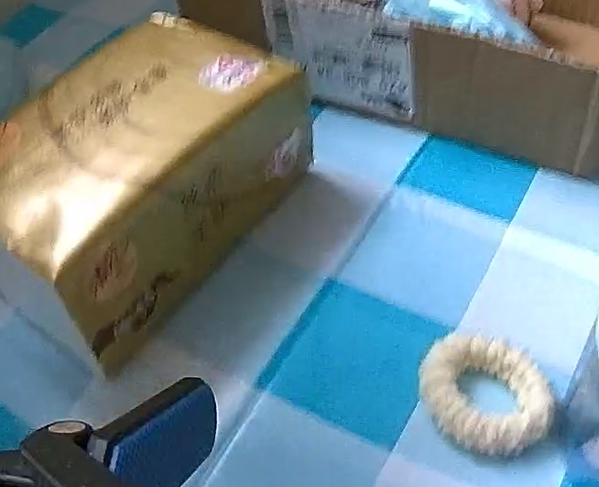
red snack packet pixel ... No red snack packet visible.
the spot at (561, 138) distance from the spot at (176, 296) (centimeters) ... 17.2
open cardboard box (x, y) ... (462, 71)
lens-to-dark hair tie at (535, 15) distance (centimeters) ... Dark hair tie not found.
